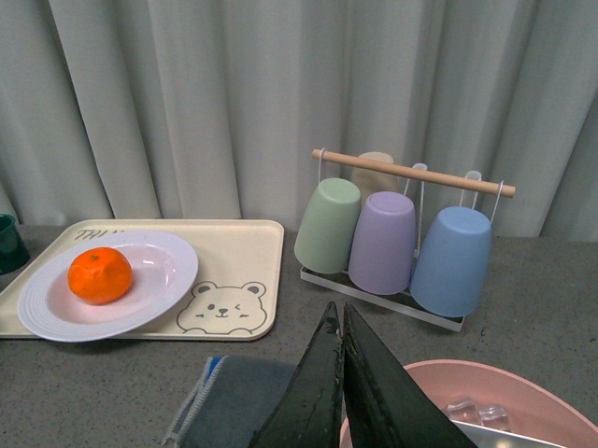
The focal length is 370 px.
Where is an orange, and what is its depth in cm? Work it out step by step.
Location: (99, 274)
Edge pixels: (89, 250), (109, 301)
Span in pixels = √((109 − 89)² + (301 − 250)²) = 55 px
Actual span ≈ 7.3 cm
Depth = focal length × actual span / span in pixels = 370 × 7.3 / 55 = 49.1 cm
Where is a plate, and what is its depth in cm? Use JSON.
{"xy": [159, 281], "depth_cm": 54.0}
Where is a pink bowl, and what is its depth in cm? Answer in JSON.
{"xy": [476, 406], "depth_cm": 30.0}
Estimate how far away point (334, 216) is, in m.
0.434
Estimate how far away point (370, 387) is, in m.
0.070
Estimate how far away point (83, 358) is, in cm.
42.9
